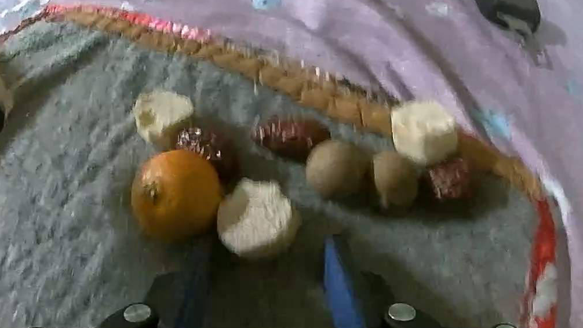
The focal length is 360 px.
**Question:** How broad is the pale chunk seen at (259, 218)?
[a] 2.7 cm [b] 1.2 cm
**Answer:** [a]

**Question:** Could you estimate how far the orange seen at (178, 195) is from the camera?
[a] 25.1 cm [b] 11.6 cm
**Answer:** [b]

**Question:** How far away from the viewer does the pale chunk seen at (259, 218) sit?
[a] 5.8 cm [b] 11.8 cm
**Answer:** [b]

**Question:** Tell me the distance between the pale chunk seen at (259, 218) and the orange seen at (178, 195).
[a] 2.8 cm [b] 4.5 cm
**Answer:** [a]

